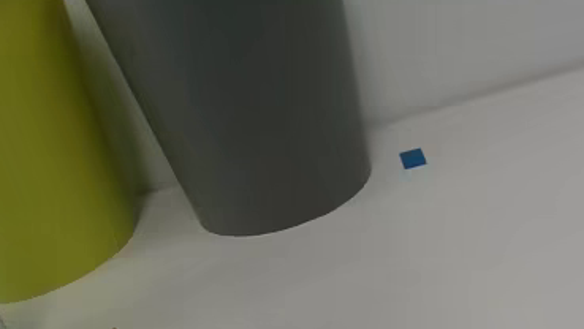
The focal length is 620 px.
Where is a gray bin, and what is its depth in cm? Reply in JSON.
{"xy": [239, 51], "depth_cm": 41.6}
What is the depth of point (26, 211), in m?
0.484
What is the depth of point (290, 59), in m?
0.428
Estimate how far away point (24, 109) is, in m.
0.463
